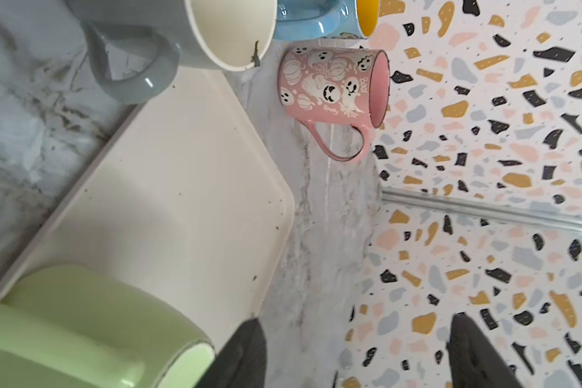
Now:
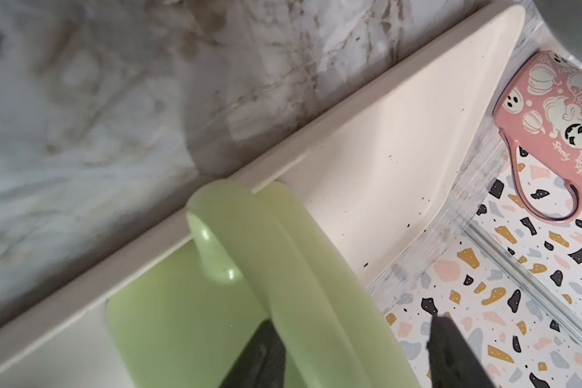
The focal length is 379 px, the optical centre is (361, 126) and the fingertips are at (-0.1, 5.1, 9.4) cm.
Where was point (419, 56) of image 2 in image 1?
[120, 129]
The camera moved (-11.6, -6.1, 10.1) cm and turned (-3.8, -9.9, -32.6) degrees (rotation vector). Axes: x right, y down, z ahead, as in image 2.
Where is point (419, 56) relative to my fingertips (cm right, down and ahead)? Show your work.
Match in image 1: (120, 129)
Lens distortion: small
Corrected for the turn = (120, 129) rotated by (3.8, 9.9, 32.6) degrees = (238, 2)
Shift in x = 238 - 419 = -181 px
Pixels from centre = 238 - 361 = -123 px
Depth = (focal length × move right - pixels from centre × move ahead) / shift = (379 × (-11.6) - (-123) × 10.1) / (-181) = (-4396.4 - (-1242.3)) / (-181) = -3154.1 / (-181) = 17.4 cm
Right of the camera ≈ 2.7 cm
Down from the camera ≈ -3.0 cm
Offset = (right, down, depth) - fingertips = (2.7, -3.0, 17.4) - (-0.1, 5.1, 9.4) = (2.8, -8.1, 8.0) cm
If I closed now, would that point be between the fingertips? no
